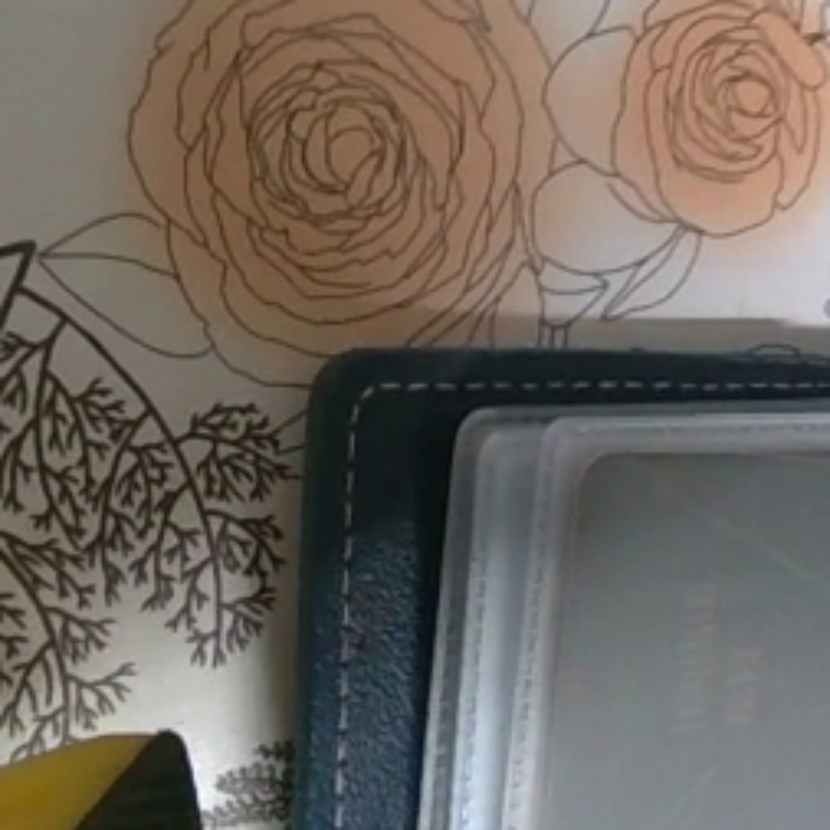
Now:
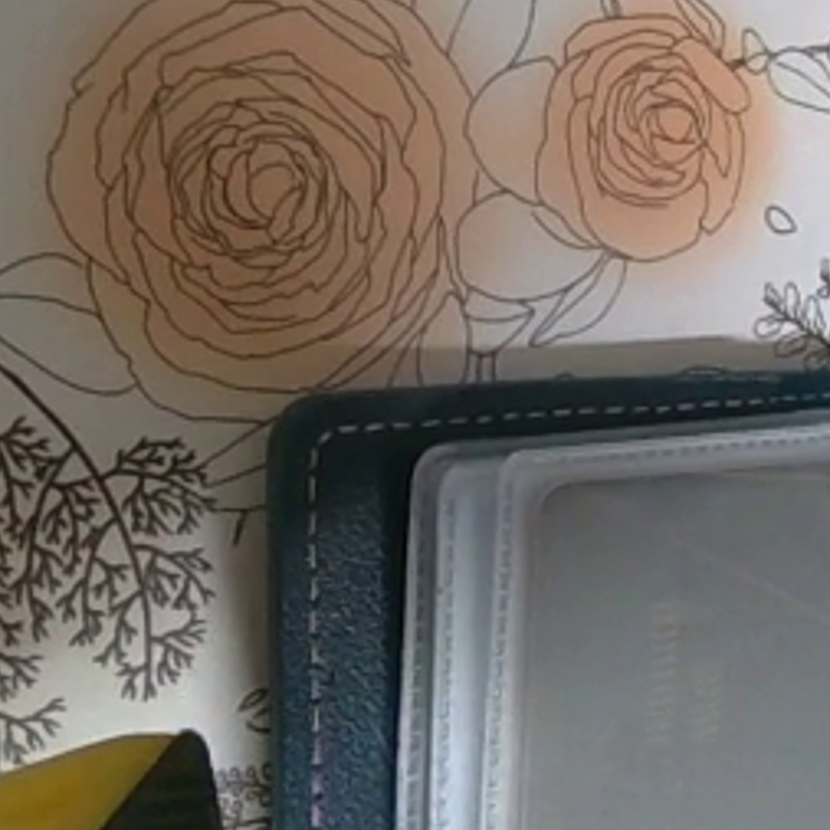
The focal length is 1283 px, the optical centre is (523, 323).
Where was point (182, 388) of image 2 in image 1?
[257, 353]
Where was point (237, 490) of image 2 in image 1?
[310, 458]
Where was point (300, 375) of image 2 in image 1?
[374, 343]
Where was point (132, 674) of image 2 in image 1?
[202, 640]
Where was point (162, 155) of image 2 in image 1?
[242, 116]
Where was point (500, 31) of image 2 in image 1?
out of view
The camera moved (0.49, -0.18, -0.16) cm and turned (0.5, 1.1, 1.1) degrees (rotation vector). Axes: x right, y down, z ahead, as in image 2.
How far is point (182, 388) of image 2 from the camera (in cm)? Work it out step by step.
In image 1: (257, 353)
Lens distortion: small
Without the rotation = (257, 353) rotated by (-0.5, -1.1, -1.1) degrees = (232, 370)
Parallax in x = 232 − 182 = 50 px
Pixels from centre = 232 − 523 = -291 px
Depth = (focal length × move right − pixels from centre × move ahead) ÷ parallax = (1283 × 0.49 − (-291) × (-0.16)) ÷ 50 = (628.67 − 46.56) ÷ 50 = 582.11 ÷ 50 = 11.6 cm
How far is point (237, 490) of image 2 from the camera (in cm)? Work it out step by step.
In image 1: (310, 458)
Lens distortion: small
Without the rotation = (310, 458) rotated by (-0.5, -1.1, -1.1) degrees = (287, 474)
Parallax in x = 287 − 237 = 50 px
Pixels from centre = 287 − 523 = -236 px
Depth = (focal length × move right − pixels from centre × move ahead) ÷ parallax = (1283 × 0.49 − (-236) × (-0.16)) ÷ 50 = (628.67 − 37.76) ÷ 50 = 590.91 ÷ 50 = 11.8 cm
